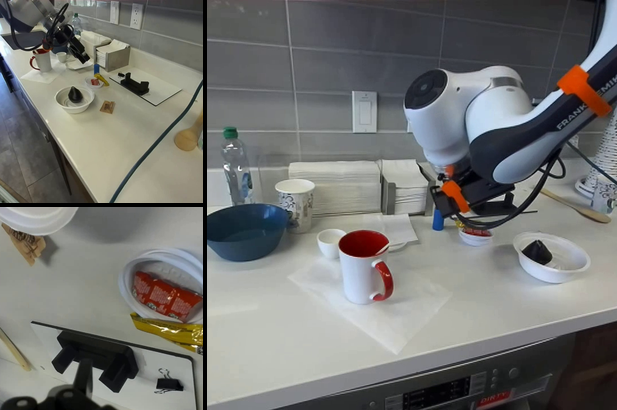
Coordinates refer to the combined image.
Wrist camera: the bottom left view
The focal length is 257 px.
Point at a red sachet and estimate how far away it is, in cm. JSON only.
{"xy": [165, 296], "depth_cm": 24.3}
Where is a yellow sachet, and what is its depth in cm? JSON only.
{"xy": [179, 333], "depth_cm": 25.9}
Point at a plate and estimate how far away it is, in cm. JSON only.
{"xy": [174, 271], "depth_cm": 22.6}
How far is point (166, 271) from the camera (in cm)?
23.0
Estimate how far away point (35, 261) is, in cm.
32.0
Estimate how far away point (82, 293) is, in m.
0.34
